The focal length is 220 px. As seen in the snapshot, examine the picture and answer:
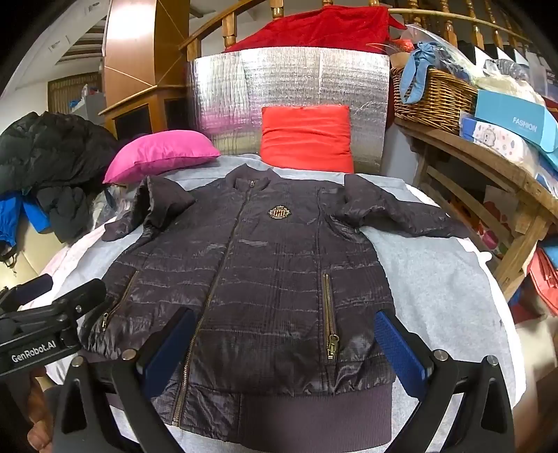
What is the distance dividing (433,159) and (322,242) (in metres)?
0.963

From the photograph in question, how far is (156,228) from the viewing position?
1.383ft

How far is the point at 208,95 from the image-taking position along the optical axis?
844 millimetres

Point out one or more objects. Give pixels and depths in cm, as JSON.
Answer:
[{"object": "sleeve", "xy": [401, 216], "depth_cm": 41.8}]

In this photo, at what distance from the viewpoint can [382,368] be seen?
0.204 meters

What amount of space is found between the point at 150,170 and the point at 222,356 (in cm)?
60.4

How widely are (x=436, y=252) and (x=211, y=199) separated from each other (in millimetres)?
567

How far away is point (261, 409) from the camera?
179 mm

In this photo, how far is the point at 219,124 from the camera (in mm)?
954

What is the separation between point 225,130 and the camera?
0.977m

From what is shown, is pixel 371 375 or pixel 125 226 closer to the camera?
pixel 371 375

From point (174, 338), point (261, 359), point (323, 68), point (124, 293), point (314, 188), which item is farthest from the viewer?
point (323, 68)

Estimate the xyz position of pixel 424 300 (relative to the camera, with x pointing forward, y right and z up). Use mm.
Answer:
(289, 233, -94)

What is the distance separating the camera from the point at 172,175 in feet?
2.049

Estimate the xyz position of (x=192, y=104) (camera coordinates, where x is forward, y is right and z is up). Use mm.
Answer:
(870, -471, 723)

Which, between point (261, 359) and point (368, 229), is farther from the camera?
point (368, 229)

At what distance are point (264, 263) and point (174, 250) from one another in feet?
0.599

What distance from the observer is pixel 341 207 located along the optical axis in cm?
46.2
